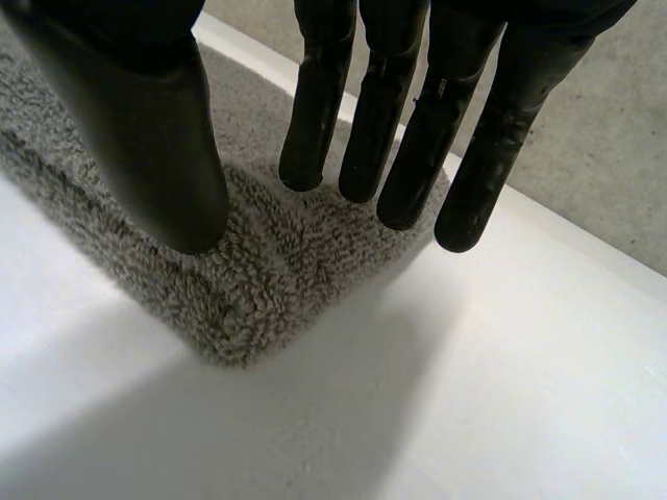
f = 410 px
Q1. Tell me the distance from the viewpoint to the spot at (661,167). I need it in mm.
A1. 501 mm

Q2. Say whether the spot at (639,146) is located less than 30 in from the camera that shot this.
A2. yes

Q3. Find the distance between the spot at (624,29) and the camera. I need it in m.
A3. 0.488 m

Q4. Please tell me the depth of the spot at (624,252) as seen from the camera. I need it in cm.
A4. 54.1 cm

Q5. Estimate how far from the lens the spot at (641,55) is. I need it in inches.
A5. 19.1 in

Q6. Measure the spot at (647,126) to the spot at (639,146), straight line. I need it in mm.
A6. 24 mm

